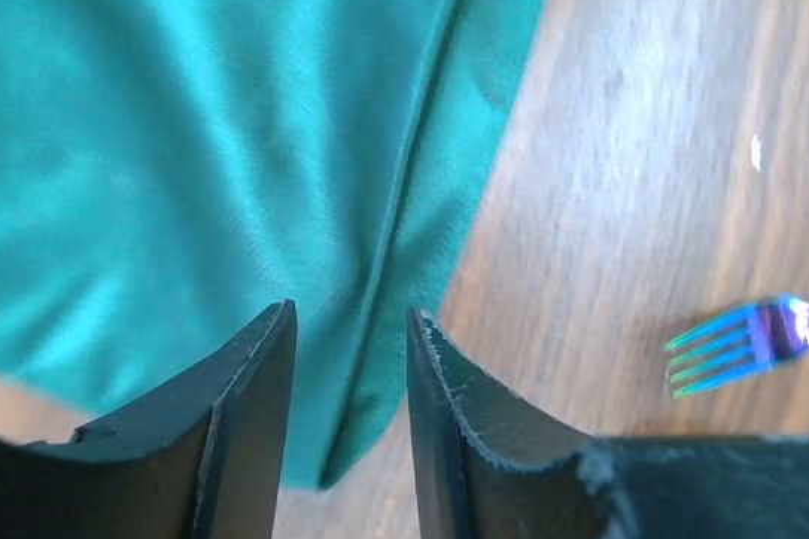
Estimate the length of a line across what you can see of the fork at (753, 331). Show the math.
True size ≈ 2.4 cm
Edges: (745, 304), (766, 370)
Apparent size = √((766 - 745)² + (370 - 304)²) = 69 px
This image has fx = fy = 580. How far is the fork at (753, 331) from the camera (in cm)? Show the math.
Distance from the camera = focal length × true size / apparent size = 580 × 2.4 / 69 = 20.2 cm
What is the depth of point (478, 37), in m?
0.20
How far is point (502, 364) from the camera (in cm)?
20.9
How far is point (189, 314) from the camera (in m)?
0.21
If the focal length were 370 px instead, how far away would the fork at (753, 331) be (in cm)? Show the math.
Distance from the camera = focal length × true size / apparent size = 370 × 2.4 / 69 = 12.9 cm
